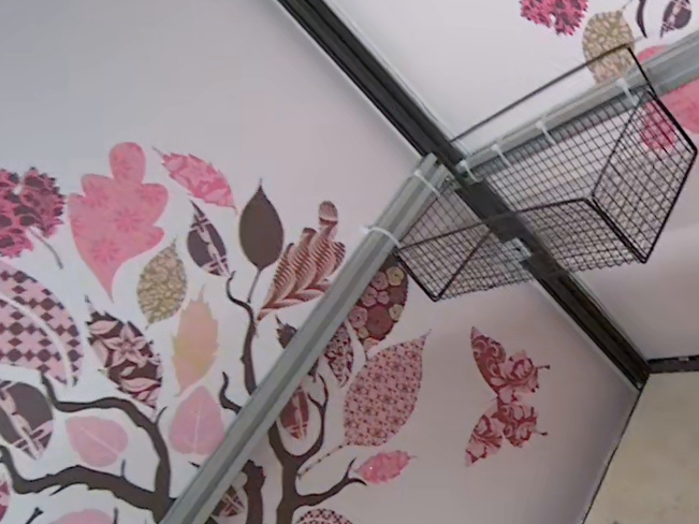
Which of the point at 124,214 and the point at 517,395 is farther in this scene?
the point at 517,395

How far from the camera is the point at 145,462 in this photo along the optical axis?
0.81 meters

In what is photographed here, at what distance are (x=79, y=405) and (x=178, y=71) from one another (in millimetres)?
342

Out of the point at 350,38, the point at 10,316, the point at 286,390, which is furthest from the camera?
the point at 350,38

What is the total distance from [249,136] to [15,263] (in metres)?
0.26

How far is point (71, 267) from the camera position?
31.98 inches

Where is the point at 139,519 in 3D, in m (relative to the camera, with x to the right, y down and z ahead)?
(-0.195, 0.241, 0.800)

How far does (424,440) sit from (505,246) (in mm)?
265

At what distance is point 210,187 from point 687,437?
649 mm

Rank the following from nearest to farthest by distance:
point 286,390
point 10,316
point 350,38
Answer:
point 10,316 → point 286,390 → point 350,38

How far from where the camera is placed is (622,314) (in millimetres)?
1020

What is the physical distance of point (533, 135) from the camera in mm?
849

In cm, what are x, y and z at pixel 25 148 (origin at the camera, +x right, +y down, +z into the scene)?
(-29.0, -9.9, 81.3)

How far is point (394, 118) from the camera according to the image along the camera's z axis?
0.96 meters

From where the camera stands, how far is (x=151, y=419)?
32.19 inches

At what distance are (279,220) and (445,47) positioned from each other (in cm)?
26.9

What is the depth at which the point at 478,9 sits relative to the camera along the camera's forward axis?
2.579 ft

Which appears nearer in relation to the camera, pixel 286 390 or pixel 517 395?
pixel 286 390

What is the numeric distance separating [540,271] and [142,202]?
1.621ft

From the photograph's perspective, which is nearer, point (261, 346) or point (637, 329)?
point (261, 346)

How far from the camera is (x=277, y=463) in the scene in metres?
0.86

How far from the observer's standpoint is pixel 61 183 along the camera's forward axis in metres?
0.82

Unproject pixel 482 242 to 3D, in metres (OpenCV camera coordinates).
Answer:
(0.182, -0.026, 0.971)
